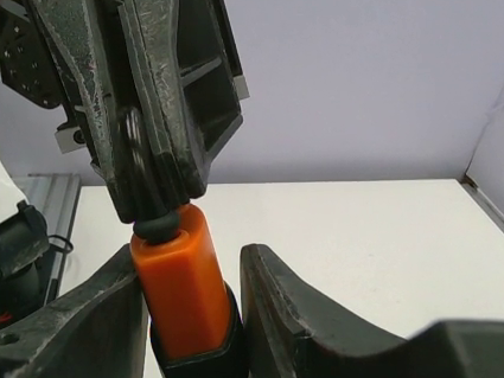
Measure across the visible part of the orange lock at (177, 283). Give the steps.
Actual size ≈ 2.0 cm
Endpoints: (144, 294), (219, 271)
Size in pixels = √((219 − 144)² + (294 − 271)²) = 78 px
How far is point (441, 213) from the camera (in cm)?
78.7
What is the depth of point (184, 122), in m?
0.119
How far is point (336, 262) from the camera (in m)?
0.686
